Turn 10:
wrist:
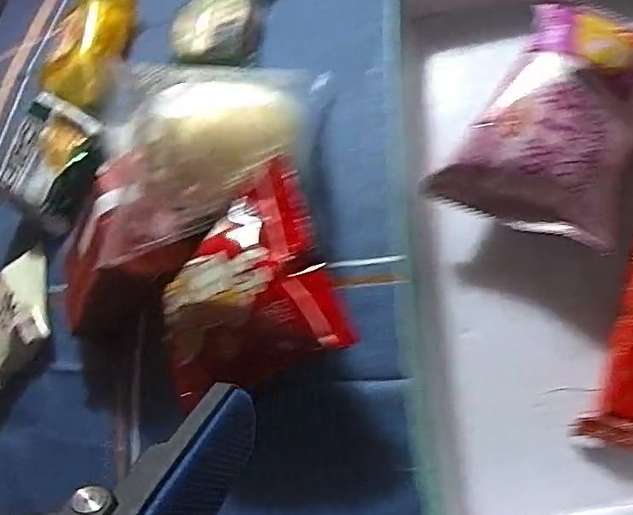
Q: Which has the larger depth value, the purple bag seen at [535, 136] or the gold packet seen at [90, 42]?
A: gold packet
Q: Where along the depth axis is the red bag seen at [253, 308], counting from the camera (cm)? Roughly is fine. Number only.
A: 17
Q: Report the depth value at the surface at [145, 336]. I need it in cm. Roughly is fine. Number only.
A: 24
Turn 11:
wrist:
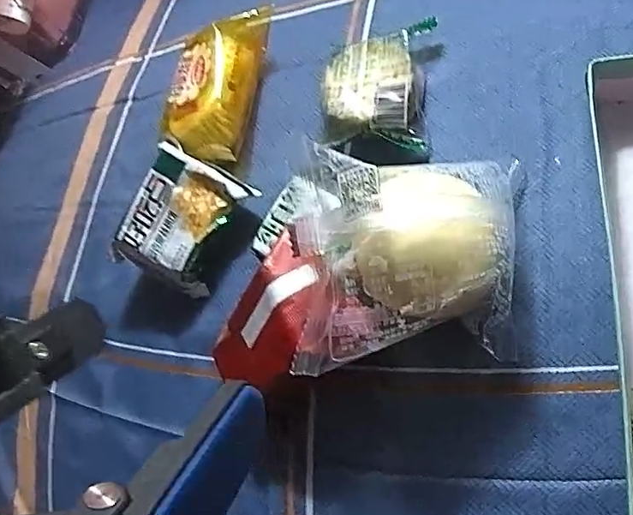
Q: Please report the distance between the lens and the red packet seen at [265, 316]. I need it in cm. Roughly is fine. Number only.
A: 21
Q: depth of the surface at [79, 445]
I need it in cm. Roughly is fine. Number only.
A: 30
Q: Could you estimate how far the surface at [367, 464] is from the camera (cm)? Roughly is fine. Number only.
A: 21
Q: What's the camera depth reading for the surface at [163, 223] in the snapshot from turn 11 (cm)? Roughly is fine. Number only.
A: 28
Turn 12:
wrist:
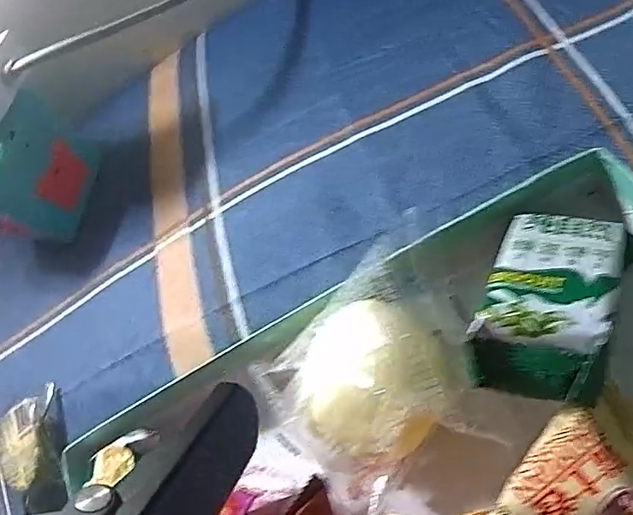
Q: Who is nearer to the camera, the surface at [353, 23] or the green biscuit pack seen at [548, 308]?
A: green biscuit pack seen at [548, 308]
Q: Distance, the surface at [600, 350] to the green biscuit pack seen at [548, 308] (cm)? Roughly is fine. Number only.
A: 2
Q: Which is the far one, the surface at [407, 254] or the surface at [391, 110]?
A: surface at [391, 110]
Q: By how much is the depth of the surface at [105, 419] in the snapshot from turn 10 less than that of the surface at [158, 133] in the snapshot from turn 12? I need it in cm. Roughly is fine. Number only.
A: 11
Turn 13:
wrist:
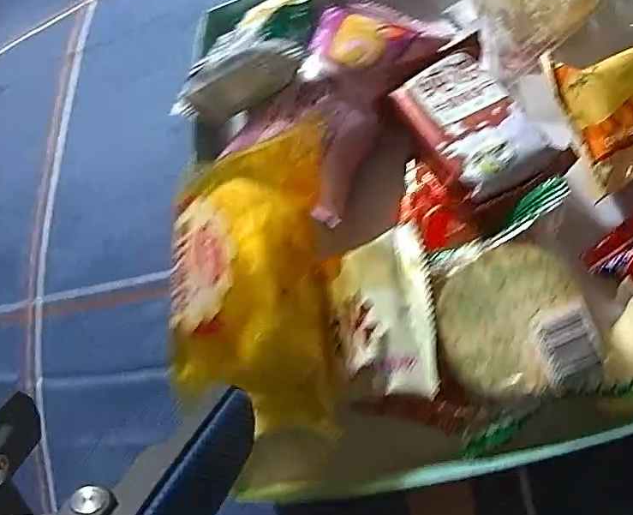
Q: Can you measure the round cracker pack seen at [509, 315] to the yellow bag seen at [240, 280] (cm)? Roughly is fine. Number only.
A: 8
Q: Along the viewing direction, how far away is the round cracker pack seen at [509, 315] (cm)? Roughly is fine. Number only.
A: 16
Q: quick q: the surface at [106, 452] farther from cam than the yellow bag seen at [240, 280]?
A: yes
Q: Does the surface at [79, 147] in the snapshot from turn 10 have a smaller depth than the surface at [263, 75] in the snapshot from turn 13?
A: no
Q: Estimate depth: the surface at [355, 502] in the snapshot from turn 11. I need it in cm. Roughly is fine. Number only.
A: 21
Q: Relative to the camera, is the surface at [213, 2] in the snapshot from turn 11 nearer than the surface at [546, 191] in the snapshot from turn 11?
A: no
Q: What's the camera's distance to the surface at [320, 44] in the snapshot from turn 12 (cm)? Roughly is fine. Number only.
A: 30
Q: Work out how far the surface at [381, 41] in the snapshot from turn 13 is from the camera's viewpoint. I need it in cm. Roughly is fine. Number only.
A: 21
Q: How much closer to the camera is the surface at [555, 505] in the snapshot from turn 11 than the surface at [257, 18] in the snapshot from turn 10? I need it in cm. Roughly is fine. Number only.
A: 10
